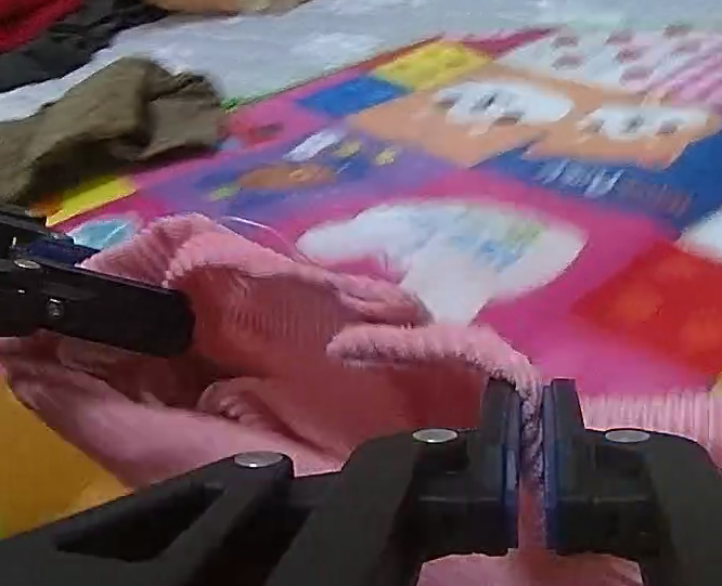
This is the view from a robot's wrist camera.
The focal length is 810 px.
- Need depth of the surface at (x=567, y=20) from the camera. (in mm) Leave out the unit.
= 920
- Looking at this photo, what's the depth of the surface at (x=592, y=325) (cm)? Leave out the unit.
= 39.4
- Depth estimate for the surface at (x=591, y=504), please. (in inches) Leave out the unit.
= 3.6
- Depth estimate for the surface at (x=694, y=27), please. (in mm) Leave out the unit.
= 790
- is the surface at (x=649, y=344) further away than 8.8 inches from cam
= Yes
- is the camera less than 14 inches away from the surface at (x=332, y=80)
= No
